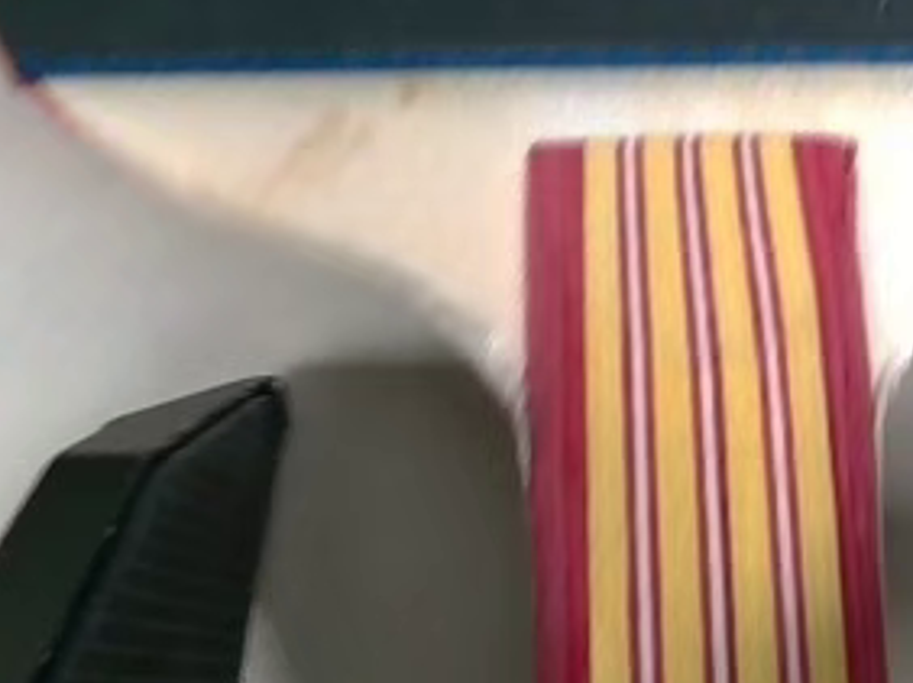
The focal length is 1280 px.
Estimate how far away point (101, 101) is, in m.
0.111
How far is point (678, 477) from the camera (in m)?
0.089
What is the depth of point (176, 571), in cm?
7.8
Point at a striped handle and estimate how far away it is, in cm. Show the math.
Position in the image: (700, 568)
Edges: (539, 610), (879, 600)
Apparent size = √((879 - 539)² + (610 - 600)²) = 340 px
True size ≈ 2.3 cm
Depth = focal length · true size / apparent size = 1280 · 2.3 / 340 = 8.7 cm
